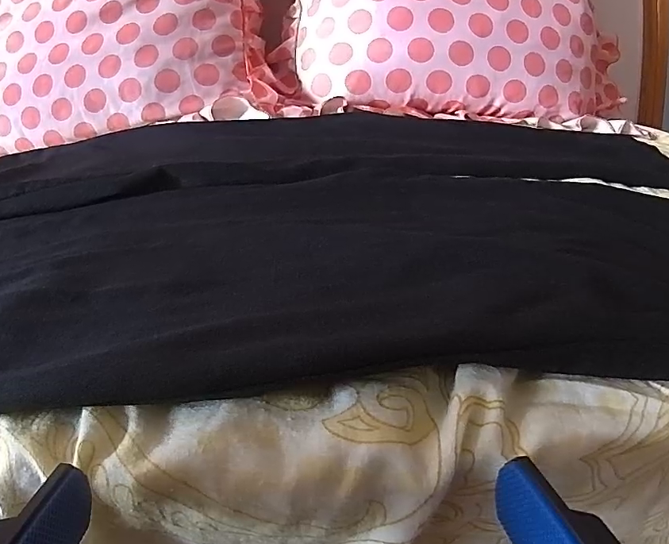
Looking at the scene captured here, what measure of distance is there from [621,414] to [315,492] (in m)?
0.093

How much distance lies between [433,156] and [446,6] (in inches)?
10.81

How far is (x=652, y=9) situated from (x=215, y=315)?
0.918m

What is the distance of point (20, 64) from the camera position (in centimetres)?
47.4

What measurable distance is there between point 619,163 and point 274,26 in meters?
0.451

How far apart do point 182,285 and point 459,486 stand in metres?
0.123

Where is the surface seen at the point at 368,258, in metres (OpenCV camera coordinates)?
(0.013, -0.005, 0.183)

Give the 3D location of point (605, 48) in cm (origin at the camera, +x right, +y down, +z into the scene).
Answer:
(38.8, -32.6, 56.9)

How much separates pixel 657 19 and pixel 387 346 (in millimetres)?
906

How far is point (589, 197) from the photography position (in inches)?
10.05

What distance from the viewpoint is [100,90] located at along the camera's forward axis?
19.48 inches

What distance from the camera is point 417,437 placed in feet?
0.384

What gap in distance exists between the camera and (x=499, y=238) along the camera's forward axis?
19.2cm

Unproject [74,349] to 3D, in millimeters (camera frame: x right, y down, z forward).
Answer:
(-84, 24, 141)

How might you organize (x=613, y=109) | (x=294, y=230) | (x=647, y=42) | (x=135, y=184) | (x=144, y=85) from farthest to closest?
(x=647, y=42)
(x=613, y=109)
(x=144, y=85)
(x=135, y=184)
(x=294, y=230)

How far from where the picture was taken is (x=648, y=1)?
0.631 meters

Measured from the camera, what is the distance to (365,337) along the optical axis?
13.2 centimetres

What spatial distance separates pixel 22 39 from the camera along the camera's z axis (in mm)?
468

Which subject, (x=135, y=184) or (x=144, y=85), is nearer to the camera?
(x=135, y=184)

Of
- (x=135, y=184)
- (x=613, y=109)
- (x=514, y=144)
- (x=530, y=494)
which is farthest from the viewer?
(x=613, y=109)

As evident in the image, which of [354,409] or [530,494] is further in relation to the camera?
[354,409]

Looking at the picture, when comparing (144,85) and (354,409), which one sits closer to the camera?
(354,409)

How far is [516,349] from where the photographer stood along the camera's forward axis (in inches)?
5.11
